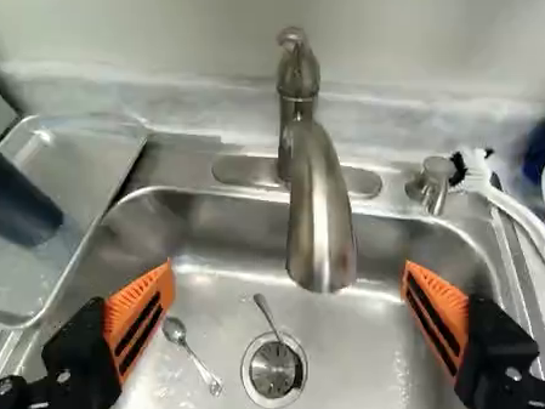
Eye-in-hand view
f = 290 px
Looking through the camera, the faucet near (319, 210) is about 7.4 inches away.
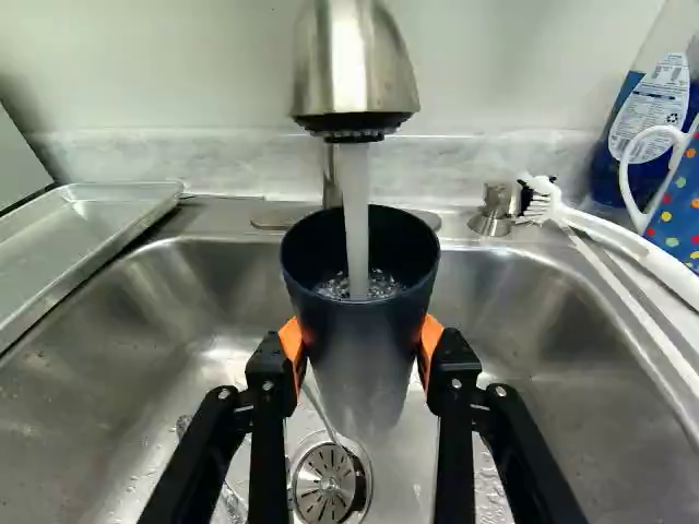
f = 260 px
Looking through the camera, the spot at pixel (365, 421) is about 5.9 inches away.
